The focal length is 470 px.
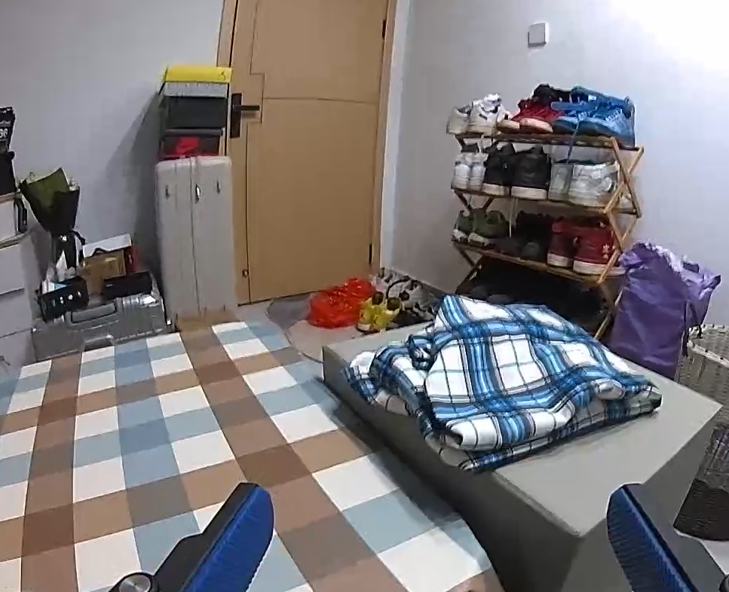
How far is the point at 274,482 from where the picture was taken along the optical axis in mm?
362

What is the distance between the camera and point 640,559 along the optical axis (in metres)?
0.071

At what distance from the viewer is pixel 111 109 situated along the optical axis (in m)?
1.676

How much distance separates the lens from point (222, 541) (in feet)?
0.261

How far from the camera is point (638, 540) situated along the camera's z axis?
7.3cm

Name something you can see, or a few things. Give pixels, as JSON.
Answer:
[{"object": "blue plaid garment", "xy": [507, 383]}, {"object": "grey box", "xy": [560, 492]}, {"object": "checked counter", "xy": [85, 455]}]

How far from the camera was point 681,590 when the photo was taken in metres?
0.052
